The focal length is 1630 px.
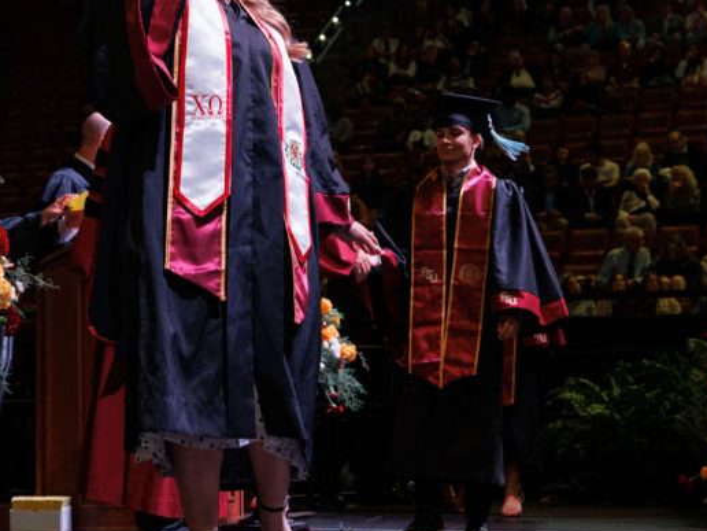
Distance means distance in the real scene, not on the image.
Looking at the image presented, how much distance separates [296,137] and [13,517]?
3.19 metres

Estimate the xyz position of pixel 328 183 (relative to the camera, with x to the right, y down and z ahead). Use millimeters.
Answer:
(-63, -204, 4038)

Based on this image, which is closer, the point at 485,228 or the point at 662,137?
the point at 485,228

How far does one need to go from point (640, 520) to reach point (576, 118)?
330 inches

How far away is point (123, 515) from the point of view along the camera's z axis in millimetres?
6486

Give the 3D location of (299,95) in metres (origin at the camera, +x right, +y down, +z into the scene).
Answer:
(-0.13, -0.41, 3.96)

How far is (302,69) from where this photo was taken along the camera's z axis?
408 cm

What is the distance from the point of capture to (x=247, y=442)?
3658 mm

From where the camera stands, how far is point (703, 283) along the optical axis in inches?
458

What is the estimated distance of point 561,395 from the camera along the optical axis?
894cm

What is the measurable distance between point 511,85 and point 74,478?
1020 cm

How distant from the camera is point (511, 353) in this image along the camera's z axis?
685cm

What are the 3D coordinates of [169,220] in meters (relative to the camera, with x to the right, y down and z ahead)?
(-0.40, -0.10, 3.56)

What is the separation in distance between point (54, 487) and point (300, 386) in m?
3.02

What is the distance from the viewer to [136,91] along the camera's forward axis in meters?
3.55

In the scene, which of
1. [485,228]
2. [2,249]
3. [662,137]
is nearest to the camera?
[2,249]

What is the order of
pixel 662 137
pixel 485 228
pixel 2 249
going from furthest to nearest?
pixel 662 137
pixel 485 228
pixel 2 249

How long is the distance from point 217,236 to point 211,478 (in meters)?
0.55

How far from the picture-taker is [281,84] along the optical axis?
3.89 metres

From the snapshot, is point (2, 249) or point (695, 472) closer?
point (2, 249)

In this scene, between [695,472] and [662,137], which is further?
[662,137]

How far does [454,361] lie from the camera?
6713 millimetres

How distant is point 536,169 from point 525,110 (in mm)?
1158
